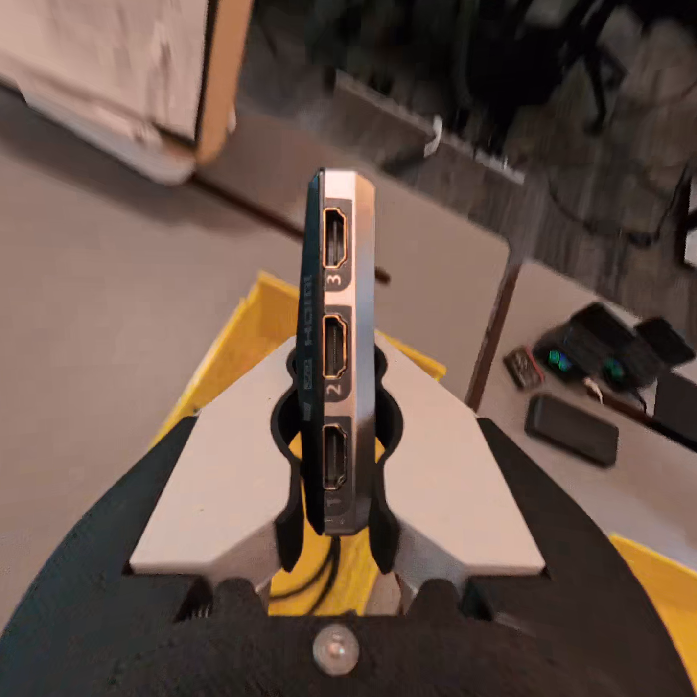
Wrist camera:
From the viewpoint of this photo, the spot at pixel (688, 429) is 0.611 m away.
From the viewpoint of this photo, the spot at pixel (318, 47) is 1.731 m away.
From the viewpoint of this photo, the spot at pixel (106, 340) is 0.425 m away.
